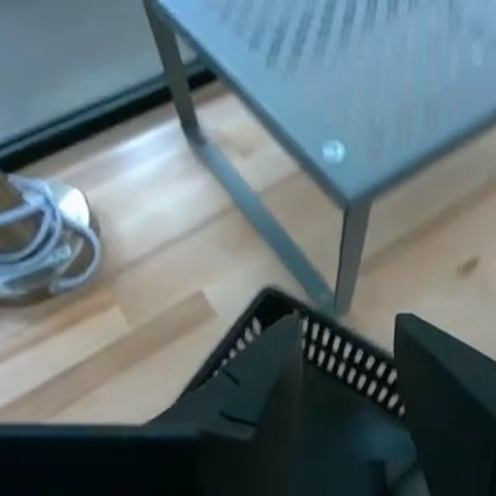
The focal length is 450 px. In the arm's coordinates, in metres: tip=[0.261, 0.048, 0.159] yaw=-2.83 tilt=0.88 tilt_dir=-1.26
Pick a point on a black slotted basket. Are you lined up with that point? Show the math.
Black slotted basket: at (356, 438)
Spot straight below the gripper: (326, 436)
Error right in the image ~ 0.017 m
Error up in the image ~ -0.001 m
Image right, in the arm's axes = (cos(yaw), sin(yaw)) = (cos(-2.83), sin(-2.83)) = (-0.952, -0.307)
Image up, in the arm's axes = (-sin(yaw), cos(yaw)) = (0.307, -0.952)
Move = error right * image right + error up * image up = 0.017 * (-0.952, -0.307) + (-0.001) * (0.307, -0.952) = (-0.016, -0.004) m
Target = tip + move = (0.261, 0.048) + (-0.016, -0.004) = (0.245, 0.044) m
Distance to move = sqrt((-0.016)**2 + (-0.004)**2) = 0.016 m
Lined up (within 0.02 m)? 0.016 < 0.02, so yes
